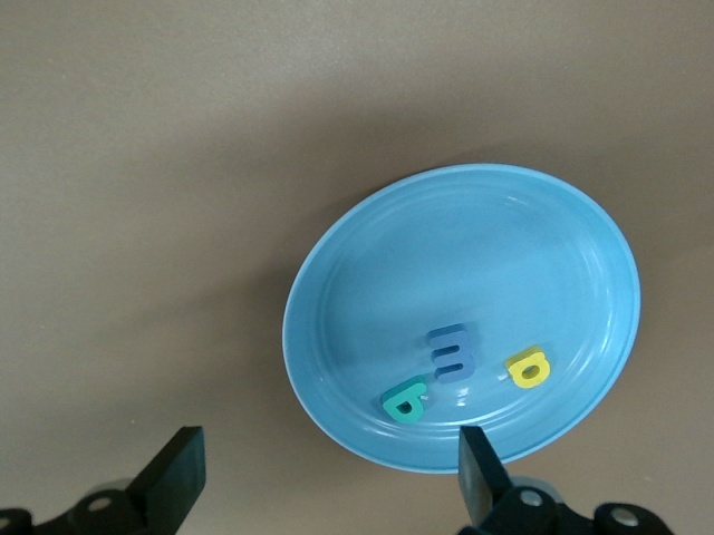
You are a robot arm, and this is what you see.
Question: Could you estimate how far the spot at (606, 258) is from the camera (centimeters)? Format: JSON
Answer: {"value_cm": 23.0}

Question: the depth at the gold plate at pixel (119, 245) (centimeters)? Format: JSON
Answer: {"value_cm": null}

